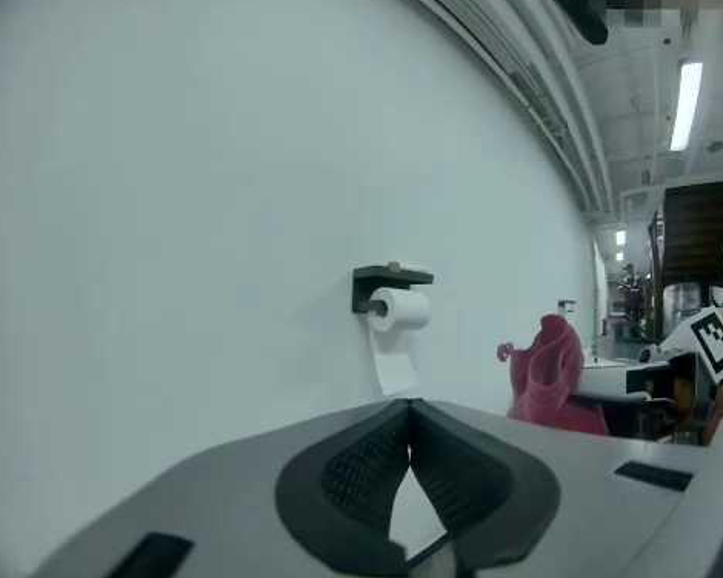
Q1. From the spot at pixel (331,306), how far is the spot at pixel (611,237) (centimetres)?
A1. 522.6

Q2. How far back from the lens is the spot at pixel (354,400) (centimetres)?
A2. 50.2

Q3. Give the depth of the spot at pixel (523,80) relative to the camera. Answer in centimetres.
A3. 104.2

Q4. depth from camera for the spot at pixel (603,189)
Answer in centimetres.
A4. 180.5

